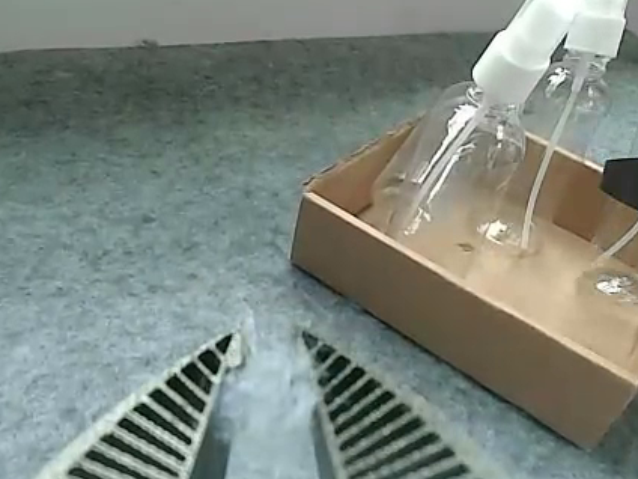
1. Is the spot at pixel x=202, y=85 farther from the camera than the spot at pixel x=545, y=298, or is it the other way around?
spot at pixel x=202, y=85
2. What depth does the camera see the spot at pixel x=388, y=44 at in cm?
56.2
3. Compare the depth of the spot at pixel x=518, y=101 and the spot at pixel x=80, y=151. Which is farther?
spot at pixel x=80, y=151
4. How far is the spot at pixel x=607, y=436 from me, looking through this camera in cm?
28.1
